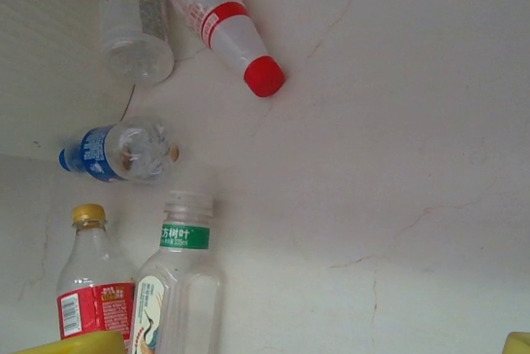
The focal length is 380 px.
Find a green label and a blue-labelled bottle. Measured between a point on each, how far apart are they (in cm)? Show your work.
Green label: pixel (180, 236), depth ≈ 31.0 cm
Blue-labelled bottle: pixel (134, 151), depth ≈ 34.7 cm
Difference across the image ≈ 9.4 cm
Depth difference = 34.7 - 31.0 = 3.7 cm
Total distance = √(difference across the image² + depth difference²) = √(9.4² + 3.7²) = 10.1 cm
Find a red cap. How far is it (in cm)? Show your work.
Location: (264, 76)
Edge pixels: (251, 62), (276, 91)
Size in pixels = √((276 - 251)² + (91 - 62)²) = 38 px
True size ≈ 3.1 cm
Depth = focal length · true size / size in pixels = 380 · 3.1 / 38 = 31.0 cm
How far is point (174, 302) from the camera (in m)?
0.29
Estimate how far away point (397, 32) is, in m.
0.28
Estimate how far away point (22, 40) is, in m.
0.33
